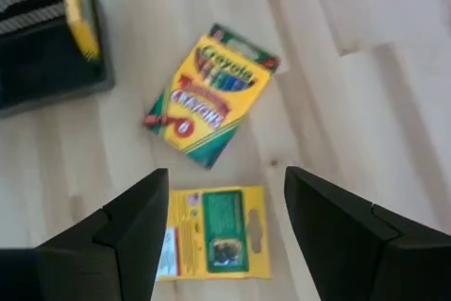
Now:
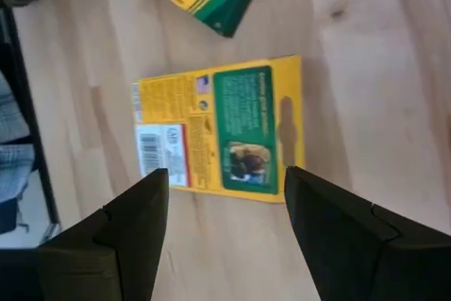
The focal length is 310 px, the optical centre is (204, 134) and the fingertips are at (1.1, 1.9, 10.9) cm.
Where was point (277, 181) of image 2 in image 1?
[248, 263]
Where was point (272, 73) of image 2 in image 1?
[242, 194]
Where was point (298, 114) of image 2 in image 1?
[263, 219]
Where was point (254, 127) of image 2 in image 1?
[230, 228]
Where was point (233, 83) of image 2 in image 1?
[216, 199]
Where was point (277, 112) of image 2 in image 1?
[247, 218]
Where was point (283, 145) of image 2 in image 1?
[251, 239]
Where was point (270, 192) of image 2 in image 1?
[243, 270]
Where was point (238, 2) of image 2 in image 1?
[216, 150]
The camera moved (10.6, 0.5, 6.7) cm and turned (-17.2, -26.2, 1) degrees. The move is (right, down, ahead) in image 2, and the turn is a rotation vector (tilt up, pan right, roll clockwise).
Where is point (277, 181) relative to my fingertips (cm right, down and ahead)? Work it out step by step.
In image 1: (248, 263)
Lens distortion: small
Without the rotation = (248, 263) rotated by (17.2, 26.2, -1) degrees = (407, 173)
Shift in x = 407 - 277 = 130 px
Pixels from centre = 407 - 204 = 203 px
Depth = (focal length × move right - pixels from centre × move ahead) / shift = (310 × 10.6 - 203 × 6.7) / 130 = (3286 - 1360.1) / 130 = 1925.9 / 130 = 14.8 cm
Right of the camera = (x - centre x) × depth / focal length = (277 - 204) × 14.8 / 310 = 3.5 cm
Down from the camera = (y - centre y) × depth / focal length = (181 - 134) × 14.8 / 310 = 2.2 cm
From the fingertips = (right, down, depth) - fingertips = (3.5, 2.2, 14.8) - (1.1, 1.9, 10.9) = (2.4, 0.3, 3.9) cm
Would closing now pinch that exact spot? no
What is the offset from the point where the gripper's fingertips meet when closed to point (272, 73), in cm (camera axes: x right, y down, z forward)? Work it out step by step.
In image 1: (242, 194)
Lens distortion: small
Without the rotation = (242, 194) rotated by (17.2, 26.2, -1) degrees = (406, 98)
Shift in x = 406 - 272 = 134 px
Pixels from centre = 406 - 204 = 202 px
Depth = (focal length × move right - pixels from centre × move ahead) / shift = (310 × 10.6 - 202 × 6.7) / 134 = (3286 - 1353.4) / 134 = 1932.6 / 134 = 14.4 cm
Right of the camera = (x - centre x) × depth / focal length = (272 - 204) × 14.4 / 310 = 3.2 cm
Down from the camera = (y - centre y) × depth / focal length = (73 - 134) × 14.4 / 310 = -2.8 cm
From the fingertips = (right, down, depth) - fingertips = (3.2, -2.8, 14.4) - (1.1, 1.9, 10.9) = (2.1, -4.7, 3.5) cm
Would closing now pinch that exact spot? no
